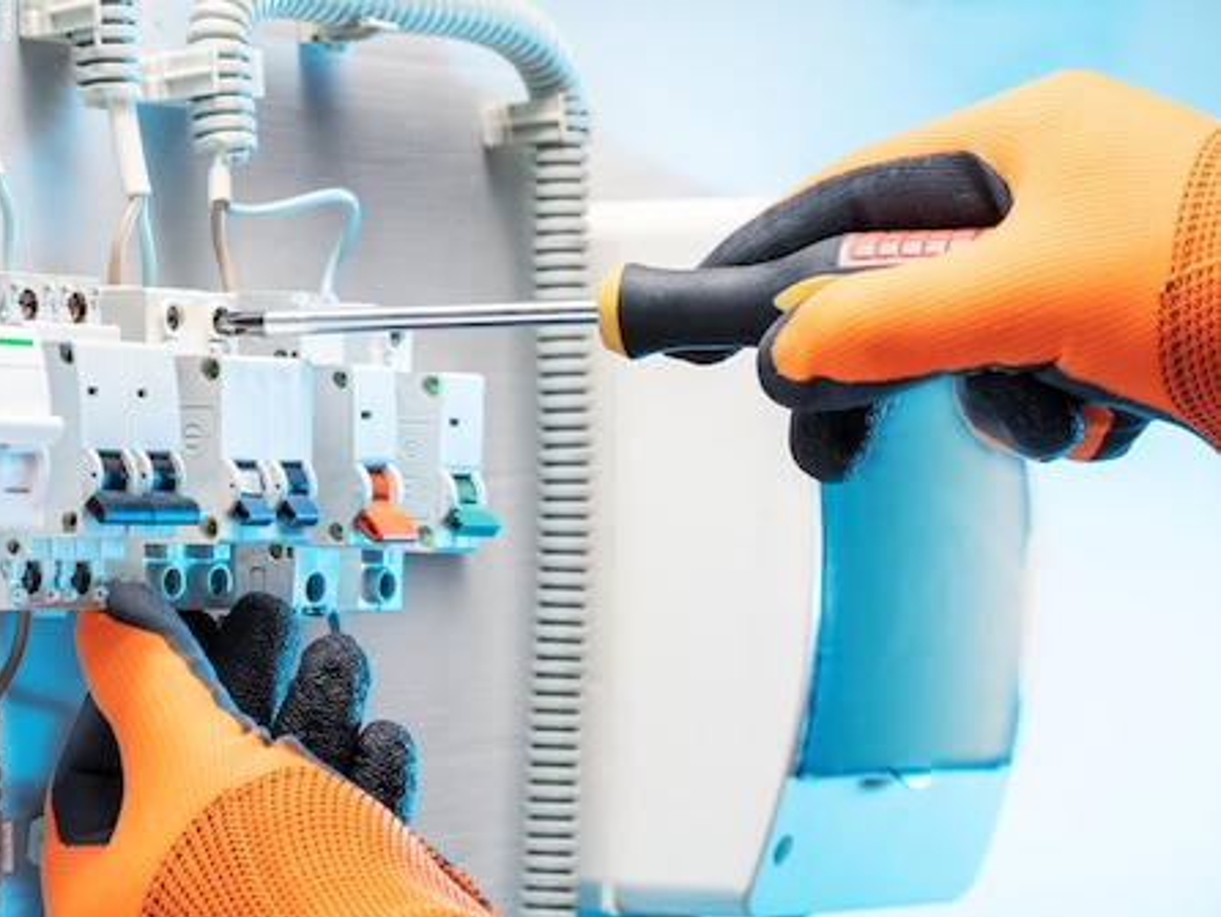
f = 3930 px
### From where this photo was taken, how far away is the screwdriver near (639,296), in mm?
around 975 mm

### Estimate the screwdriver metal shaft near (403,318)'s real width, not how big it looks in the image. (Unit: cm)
around 0.5 cm

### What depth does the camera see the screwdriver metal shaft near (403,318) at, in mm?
around 1072 mm

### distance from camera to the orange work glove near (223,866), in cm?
around 98.3 cm

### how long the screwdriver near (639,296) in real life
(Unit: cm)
around 18.8 cm

